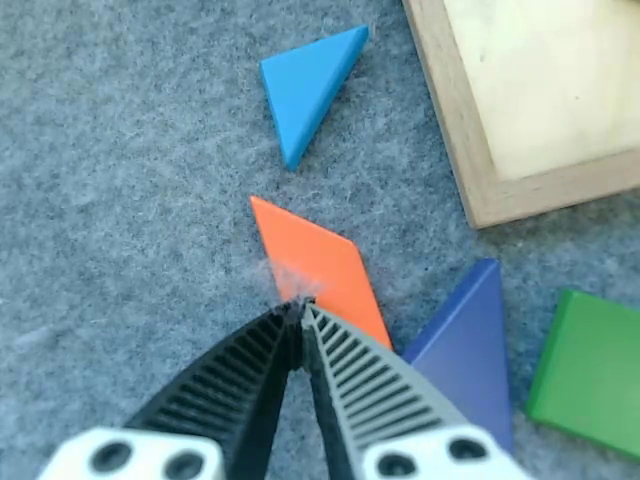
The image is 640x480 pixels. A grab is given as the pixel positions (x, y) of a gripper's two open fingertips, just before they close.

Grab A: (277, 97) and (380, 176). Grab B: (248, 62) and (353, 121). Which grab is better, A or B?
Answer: B

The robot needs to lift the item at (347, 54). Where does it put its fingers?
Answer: [[239, 57], [365, 123]]

